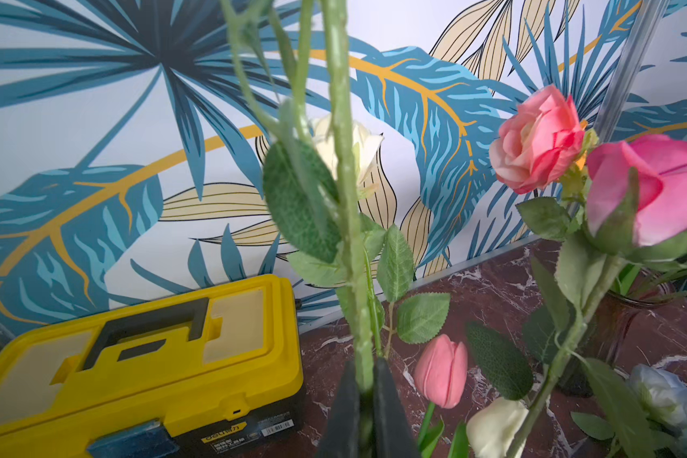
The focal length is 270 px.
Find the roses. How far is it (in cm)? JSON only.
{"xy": [536, 140], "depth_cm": 20.7}
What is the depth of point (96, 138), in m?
0.317
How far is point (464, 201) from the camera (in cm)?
64.0
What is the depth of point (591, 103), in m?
0.671
